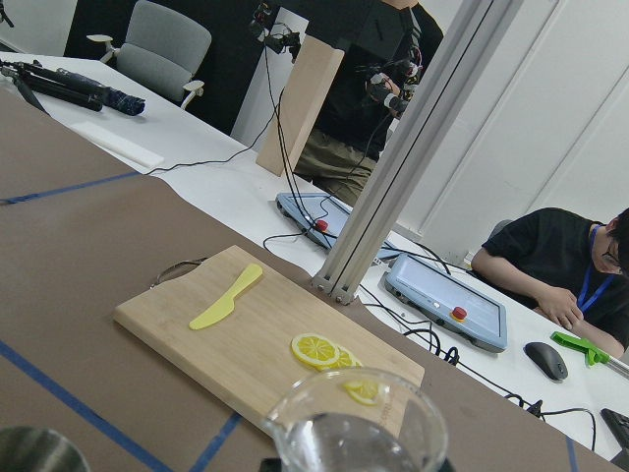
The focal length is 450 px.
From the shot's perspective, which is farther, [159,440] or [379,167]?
[379,167]

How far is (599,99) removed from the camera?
7.006 feet

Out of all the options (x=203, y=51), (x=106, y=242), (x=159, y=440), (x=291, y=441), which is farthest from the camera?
(x=203, y=51)

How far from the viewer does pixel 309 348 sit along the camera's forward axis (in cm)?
54.5

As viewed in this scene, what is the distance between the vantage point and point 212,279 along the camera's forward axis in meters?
0.59

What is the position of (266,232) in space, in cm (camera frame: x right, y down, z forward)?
(-11.0, -0.4, 102.5)

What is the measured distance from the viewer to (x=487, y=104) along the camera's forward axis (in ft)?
7.52

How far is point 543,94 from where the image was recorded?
220.1 centimetres

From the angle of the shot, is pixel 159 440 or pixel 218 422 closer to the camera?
pixel 159 440

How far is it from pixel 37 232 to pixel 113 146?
570mm

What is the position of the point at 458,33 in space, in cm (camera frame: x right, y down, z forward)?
(17.1, -24.0, 54.3)

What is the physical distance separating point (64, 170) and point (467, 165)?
2.10 m

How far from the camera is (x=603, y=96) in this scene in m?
2.12

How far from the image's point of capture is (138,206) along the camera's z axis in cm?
70.2

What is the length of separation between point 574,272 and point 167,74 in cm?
215.7

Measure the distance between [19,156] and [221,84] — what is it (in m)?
1.99

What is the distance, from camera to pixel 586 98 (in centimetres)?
214.9

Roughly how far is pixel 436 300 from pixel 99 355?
0.76 m

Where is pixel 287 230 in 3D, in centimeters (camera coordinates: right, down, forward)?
(-6.7, -0.9, 107.9)

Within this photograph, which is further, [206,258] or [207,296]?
[206,258]

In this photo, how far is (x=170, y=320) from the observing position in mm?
498

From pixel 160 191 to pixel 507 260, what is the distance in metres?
1.21

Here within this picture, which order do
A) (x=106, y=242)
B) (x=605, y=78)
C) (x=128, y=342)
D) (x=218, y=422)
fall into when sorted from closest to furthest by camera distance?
(x=218, y=422) → (x=128, y=342) → (x=106, y=242) → (x=605, y=78)
